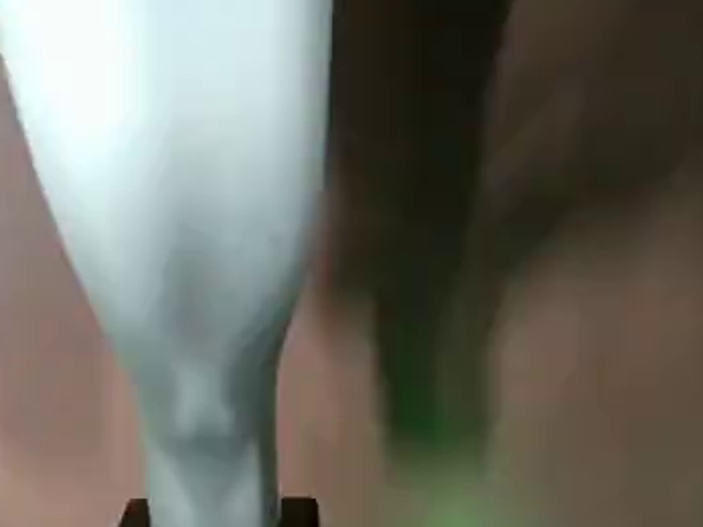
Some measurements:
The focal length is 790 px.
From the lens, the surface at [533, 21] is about 14 cm away.
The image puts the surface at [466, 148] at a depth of 16 cm.
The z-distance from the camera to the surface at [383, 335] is 20 cm.
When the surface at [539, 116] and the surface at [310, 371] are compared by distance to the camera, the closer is the surface at [539, 116].
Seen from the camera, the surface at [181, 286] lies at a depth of 10 cm.
